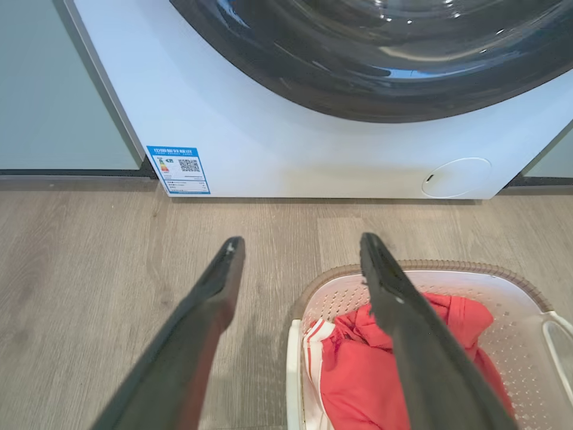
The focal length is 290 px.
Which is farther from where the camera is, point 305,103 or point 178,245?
point 178,245

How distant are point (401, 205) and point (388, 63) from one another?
0.332 metres

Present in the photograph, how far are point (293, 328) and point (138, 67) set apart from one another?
0.310 metres

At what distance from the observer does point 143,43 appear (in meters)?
0.287

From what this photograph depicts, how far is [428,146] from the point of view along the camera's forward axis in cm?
40.5

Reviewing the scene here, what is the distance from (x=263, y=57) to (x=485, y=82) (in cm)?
22.5

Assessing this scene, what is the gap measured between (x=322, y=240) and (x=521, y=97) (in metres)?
0.350

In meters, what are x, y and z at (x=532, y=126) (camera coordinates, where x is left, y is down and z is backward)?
(-0.346, -0.124, -0.374)

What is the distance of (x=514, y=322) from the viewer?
330 millimetres

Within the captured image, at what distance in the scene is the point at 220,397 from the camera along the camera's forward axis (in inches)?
15.22

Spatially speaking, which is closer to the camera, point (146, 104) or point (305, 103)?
point (305, 103)

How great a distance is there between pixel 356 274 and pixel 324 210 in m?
0.231

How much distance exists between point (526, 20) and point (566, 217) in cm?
53.1

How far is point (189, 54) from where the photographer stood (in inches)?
11.65

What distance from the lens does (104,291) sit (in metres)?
0.463

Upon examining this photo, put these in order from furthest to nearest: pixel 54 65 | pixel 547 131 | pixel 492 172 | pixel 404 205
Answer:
pixel 404 205, pixel 492 172, pixel 547 131, pixel 54 65

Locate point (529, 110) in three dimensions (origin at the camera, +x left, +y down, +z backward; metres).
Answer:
(-0.318, -0.137, -0.349)

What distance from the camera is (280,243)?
0.509m

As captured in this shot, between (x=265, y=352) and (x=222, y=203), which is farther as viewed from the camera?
(x=222, y=203)

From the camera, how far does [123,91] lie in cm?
33.7

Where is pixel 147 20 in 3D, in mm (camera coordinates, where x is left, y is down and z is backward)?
(128, -178, -269)

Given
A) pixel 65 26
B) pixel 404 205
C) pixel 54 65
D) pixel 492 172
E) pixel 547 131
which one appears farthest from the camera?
pixel 404 205

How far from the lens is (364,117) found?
320 millimetres
